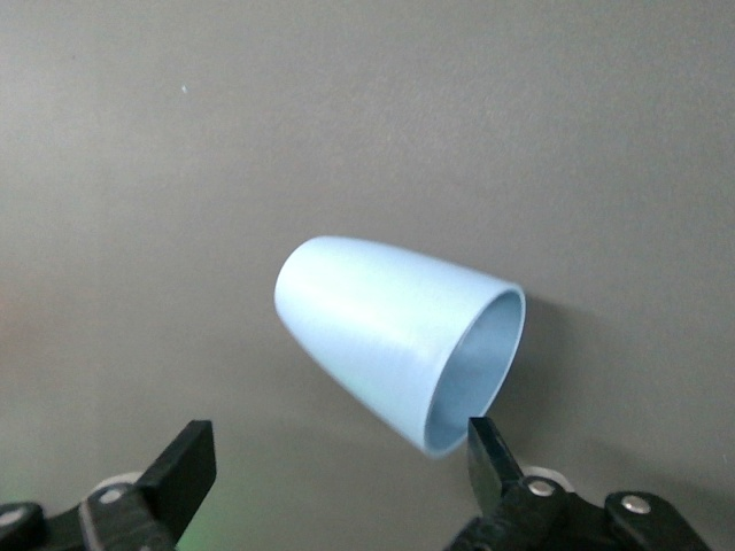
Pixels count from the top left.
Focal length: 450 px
- Range to the tape near [534, 169] in centimetres? Digits only. Answer "None" if you can't see it.
= None
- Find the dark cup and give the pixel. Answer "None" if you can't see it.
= None
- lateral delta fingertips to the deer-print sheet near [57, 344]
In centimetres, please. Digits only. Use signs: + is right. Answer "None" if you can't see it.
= None
- Distance between end-effector fingertips and the cup near [396, 338] in centimetres? Digits only. Answer "None" if you can't see it.
= 4.6
